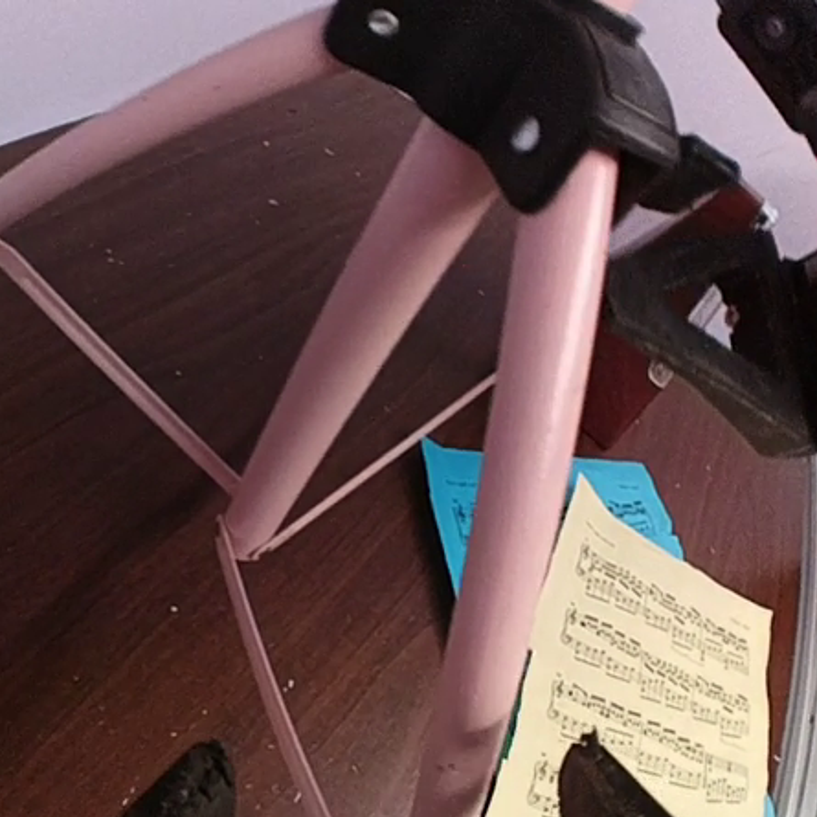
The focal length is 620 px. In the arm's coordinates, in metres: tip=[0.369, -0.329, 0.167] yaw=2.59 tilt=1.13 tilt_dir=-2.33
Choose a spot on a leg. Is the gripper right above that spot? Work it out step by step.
Leg: at (287, 55)
Spot straight below the gripper: (237, 816)
Error right in the image ≈ -0.048 m, ignoring height (the point only appears right of the landing spot because of the viewpoint)
Error up in the image ≈ 0.094 m
Image right, in the arm's axes = (cos(yaw), sin(yaw)) = (cos(2.59), sin(2.59)) = (-0.852, 0.524)
Image up, in the arm's axes = (-sin(yaw), cos(yaw)) = (-0.524, -0.852)
Move = error right * image right + error up * image up = -0.048 * (-0.852, 0.524) + 0.094 * (-0.524, -0.852) = (-0.008, -0.105) m
New position = tip + move = (0.369, -0.329) + (-0.008, -0.105) = (0.361, -0.434) m
Distance to move = sqrt((-0.008)^2 + (-0.105)^2) = 0.105 m
Lined up (within 0.02 m)? 0.105 >= 0.02, so no
